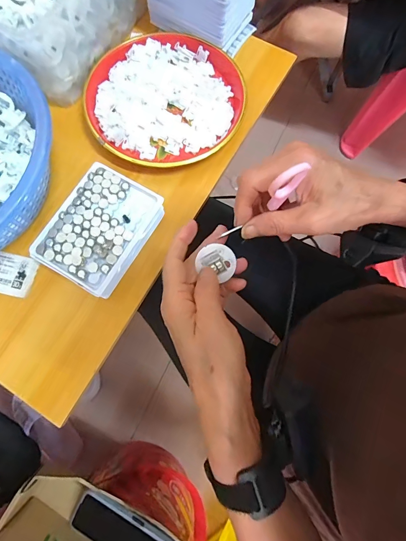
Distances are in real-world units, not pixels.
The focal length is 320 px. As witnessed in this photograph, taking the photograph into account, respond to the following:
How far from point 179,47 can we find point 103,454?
2.795 ft

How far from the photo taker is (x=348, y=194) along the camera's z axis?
0.771 feet

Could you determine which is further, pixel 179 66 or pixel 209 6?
pixel 179 66

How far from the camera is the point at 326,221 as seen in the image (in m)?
0.238

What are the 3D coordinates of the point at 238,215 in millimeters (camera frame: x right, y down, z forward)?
(28, -46, 260)

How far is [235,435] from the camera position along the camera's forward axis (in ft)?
0.738

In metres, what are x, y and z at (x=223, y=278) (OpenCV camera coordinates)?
(0.016, 0.005, 0.269)

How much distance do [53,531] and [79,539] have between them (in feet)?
0.119

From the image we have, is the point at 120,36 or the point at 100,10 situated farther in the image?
the point at 120,36

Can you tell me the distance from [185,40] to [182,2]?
0.051 m

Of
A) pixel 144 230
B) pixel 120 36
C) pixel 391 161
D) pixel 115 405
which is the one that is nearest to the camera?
pixel 144 230

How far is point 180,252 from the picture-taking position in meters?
0.261

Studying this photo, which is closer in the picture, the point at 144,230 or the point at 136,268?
the point at 144,230

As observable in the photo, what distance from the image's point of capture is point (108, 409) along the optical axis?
84.0cm

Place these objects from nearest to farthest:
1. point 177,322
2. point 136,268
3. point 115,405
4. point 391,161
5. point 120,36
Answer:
point 177,322 → point 136,268 → point 120,36 → point 115,405 → point 391,161

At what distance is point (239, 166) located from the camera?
0.971 meters

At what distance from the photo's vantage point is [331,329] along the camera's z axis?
15.83 inches

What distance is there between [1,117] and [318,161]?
0.388 metres

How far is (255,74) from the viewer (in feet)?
1.977

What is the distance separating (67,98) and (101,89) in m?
0.050

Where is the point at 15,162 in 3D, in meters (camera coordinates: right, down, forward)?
(-0.239, -0.138, 0.383)

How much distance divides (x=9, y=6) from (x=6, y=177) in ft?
0.628

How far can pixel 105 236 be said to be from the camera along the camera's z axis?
1.141 ft
